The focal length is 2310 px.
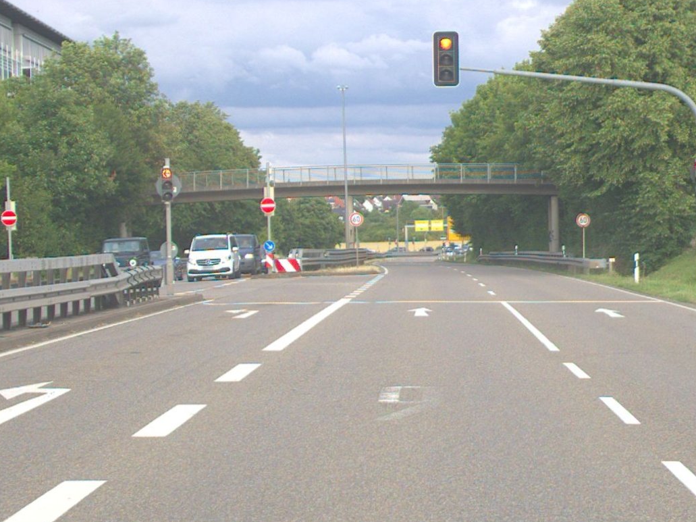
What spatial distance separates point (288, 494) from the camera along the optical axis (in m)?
13.3

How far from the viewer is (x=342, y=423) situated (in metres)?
18.1

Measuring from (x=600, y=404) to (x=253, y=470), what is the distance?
5665 millimetres

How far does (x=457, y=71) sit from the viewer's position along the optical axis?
56.9m

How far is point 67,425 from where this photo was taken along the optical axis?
18373 millimetres

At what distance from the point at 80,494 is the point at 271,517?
1638 millimetres

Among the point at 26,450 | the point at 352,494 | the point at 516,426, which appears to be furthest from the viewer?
the point at 516,426

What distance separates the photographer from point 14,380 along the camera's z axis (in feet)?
78.1

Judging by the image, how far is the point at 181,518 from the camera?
481 inches

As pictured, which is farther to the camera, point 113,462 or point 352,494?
point 113,462

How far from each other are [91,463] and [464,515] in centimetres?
360

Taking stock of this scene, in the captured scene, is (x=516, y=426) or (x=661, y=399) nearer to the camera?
(x=516, y=426)

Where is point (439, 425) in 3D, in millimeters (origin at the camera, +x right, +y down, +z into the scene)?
(701, 1264, 17831)

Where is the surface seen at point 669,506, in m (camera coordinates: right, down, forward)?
(1.76, 1.34, 12.63)

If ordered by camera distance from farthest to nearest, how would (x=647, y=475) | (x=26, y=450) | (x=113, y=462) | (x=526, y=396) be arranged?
(x=526, y=396), (x=26, y=450), (x=113, y=462), (x=647, y=475)

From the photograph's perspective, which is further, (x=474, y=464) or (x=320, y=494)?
(x=474, y=464)

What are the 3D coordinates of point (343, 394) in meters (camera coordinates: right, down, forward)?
(-0.04, 1.21, 21.13)

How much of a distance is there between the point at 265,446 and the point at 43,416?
317cm

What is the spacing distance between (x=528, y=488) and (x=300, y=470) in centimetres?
163

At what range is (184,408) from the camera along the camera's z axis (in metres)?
19.4

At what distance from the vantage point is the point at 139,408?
19.8m

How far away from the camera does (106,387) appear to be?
22451 millimetres

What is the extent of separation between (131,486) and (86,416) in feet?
17.9
